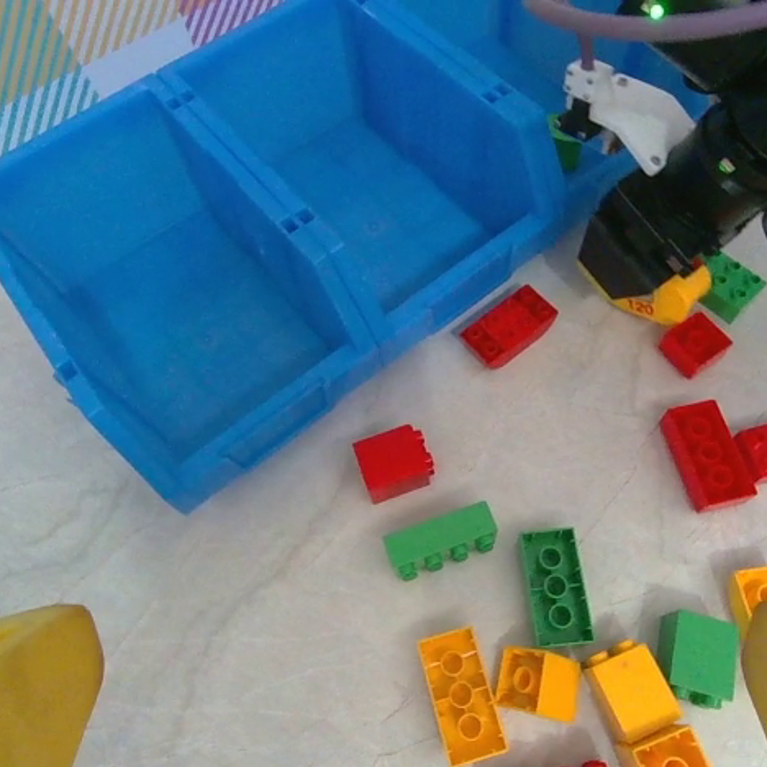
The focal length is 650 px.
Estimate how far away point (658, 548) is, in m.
0.386
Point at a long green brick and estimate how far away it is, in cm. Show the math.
Location: (558, 597)
Opposite edges: (544, 531), (566, 645)
Size in the image = √((566 − 544)² + (645 − 531)²) = 116 px
Physical size ≈ 6.4 cm
Distance from the camera = focal length × physical size / size in the image = 650 × 6.4 / 116 = 35.9 cm
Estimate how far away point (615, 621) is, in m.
0.369
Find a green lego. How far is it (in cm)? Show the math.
Location: (695, 643)
Opposite edges: (691, 702), (702, 616)
Size in the image = √((702 − 691)² + (702 − 616)²) = 87 px
Physical size ≈ 4.5 cm
Distance from the camera = focal length × physical size / size in the image = 650 × 4.5 / 87 = 33.6 cm
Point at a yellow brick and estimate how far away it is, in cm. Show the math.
Location: (633, 695)
Opposite edges: (601, 706), (662, 675)
Size in the image = √((662 − 601)² + (706 − 675)²) = 68 px
Physical size ≈ 3.5 cm
Distance from the camera = focal length × physical size / size in the image = 650 × 3.5 / 68 = 33.5 cm
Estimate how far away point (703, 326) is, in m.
0.423
